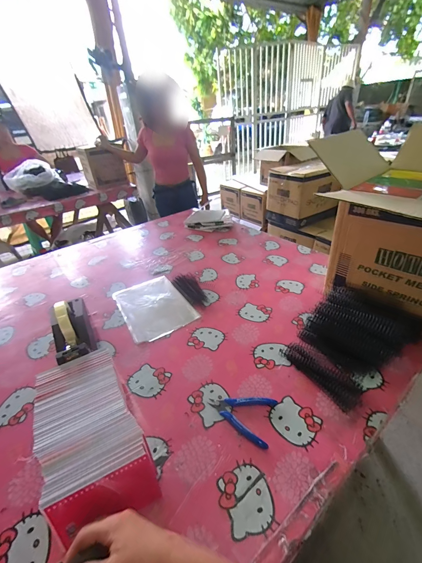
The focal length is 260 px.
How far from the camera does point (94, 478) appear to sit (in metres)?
0.34

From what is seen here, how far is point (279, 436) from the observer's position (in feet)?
1.42

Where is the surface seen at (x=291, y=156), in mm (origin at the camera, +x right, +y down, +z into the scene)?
(653, -1014, 2087)

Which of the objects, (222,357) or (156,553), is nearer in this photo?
(156,553)

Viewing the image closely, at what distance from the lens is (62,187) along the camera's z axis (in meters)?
1.83

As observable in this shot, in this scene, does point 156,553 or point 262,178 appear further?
point 262,178

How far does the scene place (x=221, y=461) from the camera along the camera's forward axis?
0.41 metres

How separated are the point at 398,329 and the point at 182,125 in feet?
5.44

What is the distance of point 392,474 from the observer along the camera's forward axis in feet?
3.47

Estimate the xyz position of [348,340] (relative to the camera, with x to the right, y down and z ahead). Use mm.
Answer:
(344, 149, 644)

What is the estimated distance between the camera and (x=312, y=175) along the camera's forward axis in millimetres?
1682

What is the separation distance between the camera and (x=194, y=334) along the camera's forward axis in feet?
2.11

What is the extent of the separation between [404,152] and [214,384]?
2.612 feet

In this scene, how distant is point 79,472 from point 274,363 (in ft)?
1.27

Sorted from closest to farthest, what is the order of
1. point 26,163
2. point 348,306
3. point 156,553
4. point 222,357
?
point 156,553, point 222,357, point 348,306, point 26,163

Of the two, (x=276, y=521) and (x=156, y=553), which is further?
(x=276, y=521)

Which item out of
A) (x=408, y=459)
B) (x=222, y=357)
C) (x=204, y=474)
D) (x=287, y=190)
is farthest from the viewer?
(x=287, y=190)

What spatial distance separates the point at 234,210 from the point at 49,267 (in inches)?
71.99

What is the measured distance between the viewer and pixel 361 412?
453mm

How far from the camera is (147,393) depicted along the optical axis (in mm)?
519

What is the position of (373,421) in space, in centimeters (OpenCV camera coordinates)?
(27.8, 24.0, 44.0)

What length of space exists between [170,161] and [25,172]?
1168mm

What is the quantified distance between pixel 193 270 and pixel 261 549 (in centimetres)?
69.8
